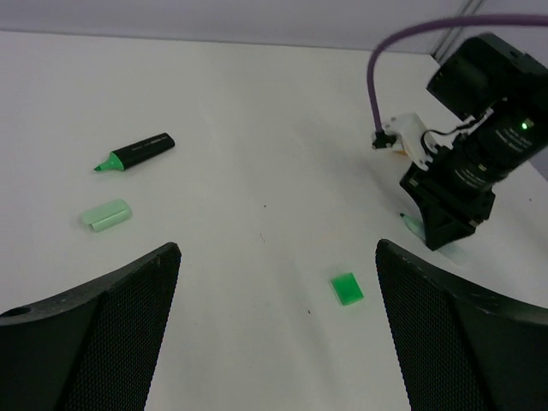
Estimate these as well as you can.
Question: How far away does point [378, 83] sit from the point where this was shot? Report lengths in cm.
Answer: 66.7 centimetres

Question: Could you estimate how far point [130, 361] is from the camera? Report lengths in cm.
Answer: 10.2 centimetres

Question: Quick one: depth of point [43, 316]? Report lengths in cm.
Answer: 7.0 centimetres

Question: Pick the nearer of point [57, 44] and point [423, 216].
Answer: point [423, 216]

